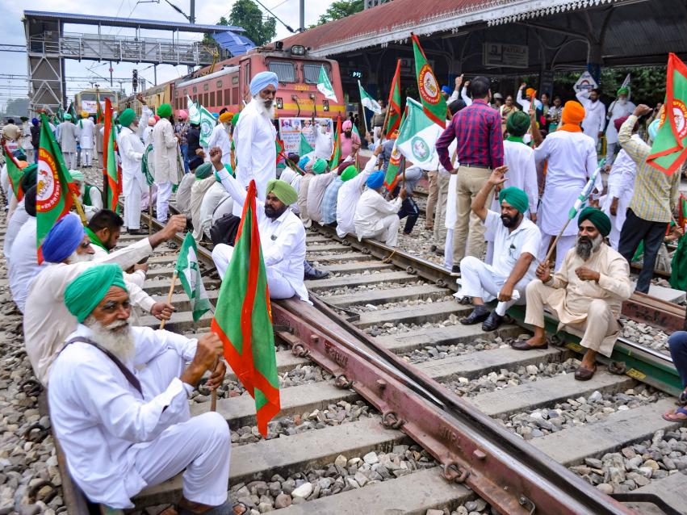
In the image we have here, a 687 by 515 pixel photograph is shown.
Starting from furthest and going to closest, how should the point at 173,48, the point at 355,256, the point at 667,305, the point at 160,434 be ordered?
the point at 173,48
the point at 355,256
the point at 667,305
the point at 160,434

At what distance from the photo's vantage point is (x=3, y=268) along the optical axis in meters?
7.74

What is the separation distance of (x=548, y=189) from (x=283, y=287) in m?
3.16

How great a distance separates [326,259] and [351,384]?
3727 millimetres

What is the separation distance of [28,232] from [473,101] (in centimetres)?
448

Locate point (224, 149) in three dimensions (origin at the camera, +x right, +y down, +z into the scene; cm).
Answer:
(-188, -171, 952)

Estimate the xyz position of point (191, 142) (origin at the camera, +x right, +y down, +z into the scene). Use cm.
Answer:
(-286, -217, 1130)

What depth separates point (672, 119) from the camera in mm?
4417

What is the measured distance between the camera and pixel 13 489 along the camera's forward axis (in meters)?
3.08

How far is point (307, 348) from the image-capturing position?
15.6 feet

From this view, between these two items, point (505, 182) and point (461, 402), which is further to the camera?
point (505, 182)

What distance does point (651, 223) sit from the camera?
6.37m

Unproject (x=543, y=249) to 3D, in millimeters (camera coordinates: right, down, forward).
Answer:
(2327, -98, 6893)

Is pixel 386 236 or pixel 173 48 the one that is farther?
pixel 173 48

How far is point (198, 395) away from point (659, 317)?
4.28 metres

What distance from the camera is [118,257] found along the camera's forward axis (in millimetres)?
4090

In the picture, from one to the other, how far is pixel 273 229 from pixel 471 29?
938 cm

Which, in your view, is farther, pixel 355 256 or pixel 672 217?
pixel 355 256

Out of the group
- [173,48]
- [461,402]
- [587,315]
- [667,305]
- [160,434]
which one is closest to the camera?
[160,434]

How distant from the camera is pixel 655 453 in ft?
11.6

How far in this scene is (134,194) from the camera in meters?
8.96

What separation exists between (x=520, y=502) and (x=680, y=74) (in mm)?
3341

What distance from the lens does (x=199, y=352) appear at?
2681 millimetres
